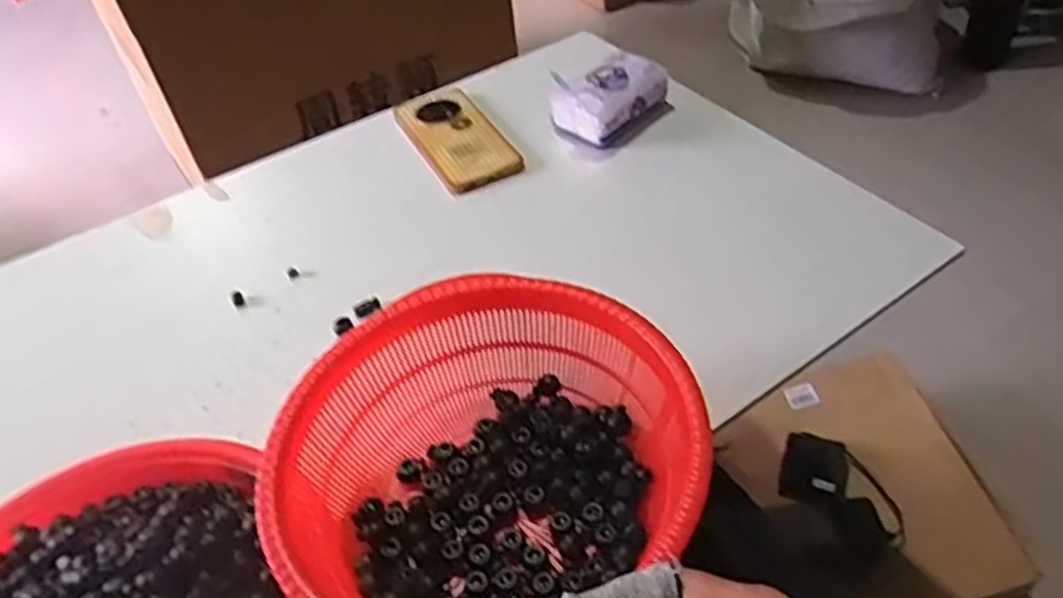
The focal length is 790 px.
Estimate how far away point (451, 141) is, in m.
0.781
